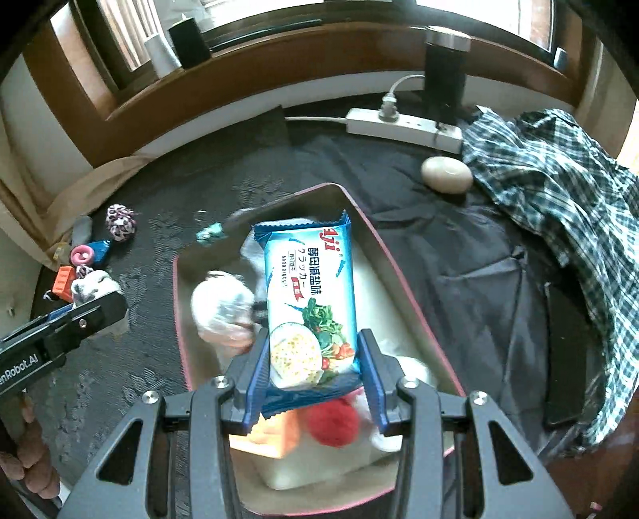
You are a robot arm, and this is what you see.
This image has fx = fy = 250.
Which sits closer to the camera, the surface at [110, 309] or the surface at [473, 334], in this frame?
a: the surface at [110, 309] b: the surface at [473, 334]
a: the surface at [110, 309]
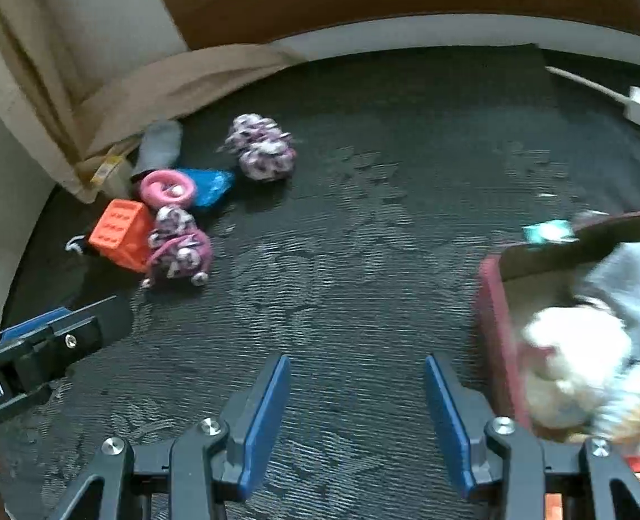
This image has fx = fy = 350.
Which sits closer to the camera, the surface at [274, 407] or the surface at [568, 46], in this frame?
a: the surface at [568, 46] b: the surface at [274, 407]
b: the surface at [274, 407]
